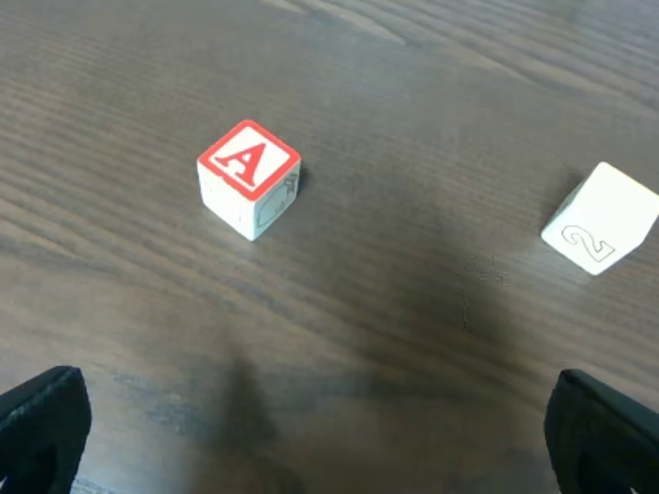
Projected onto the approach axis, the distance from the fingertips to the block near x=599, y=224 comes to 4.3 inches.
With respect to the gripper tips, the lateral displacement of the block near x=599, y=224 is 4.6 inches right.
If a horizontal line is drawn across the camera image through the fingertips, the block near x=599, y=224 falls above it.
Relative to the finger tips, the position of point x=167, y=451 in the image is lower.
